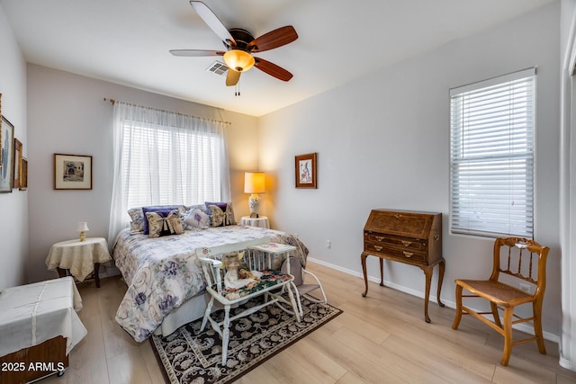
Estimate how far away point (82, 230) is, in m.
2.840
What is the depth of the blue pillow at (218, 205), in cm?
377.1
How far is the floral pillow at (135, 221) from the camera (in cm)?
314.8
